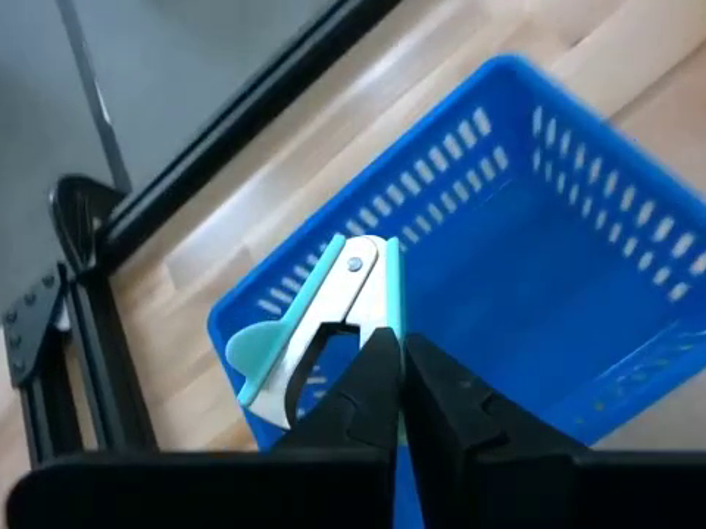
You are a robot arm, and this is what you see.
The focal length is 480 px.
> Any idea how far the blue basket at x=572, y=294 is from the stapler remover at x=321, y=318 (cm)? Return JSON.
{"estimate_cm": 11.6}
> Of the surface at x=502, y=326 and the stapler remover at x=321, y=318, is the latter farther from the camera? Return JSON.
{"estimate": false}
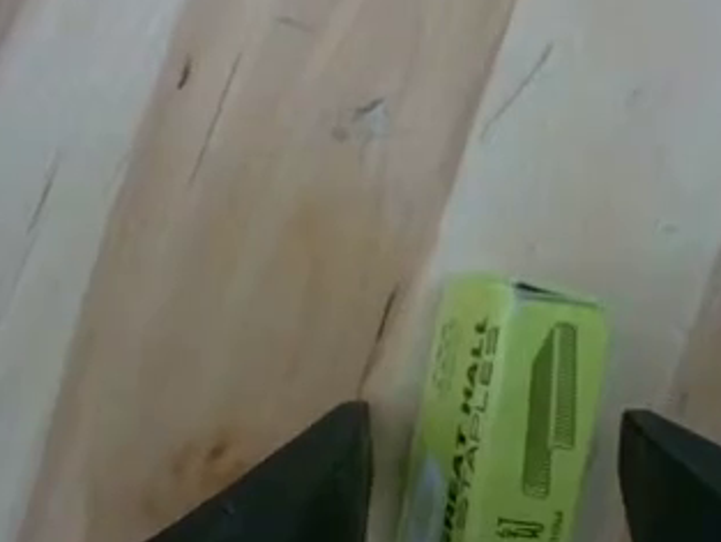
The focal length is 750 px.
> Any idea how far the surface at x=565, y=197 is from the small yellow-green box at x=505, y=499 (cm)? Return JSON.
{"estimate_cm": 4.0}
